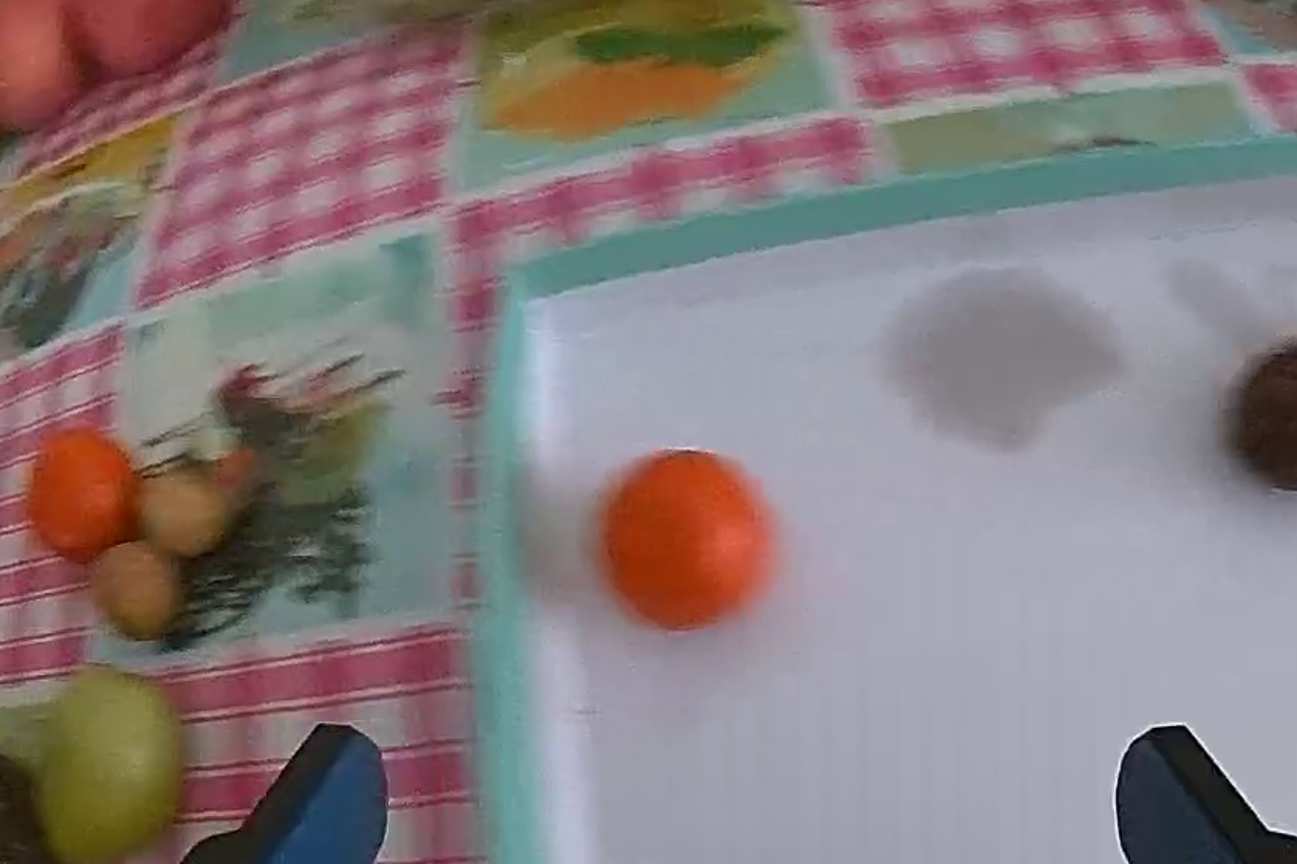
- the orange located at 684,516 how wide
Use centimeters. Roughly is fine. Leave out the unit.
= 3
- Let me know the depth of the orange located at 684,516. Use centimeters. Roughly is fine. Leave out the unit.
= 18
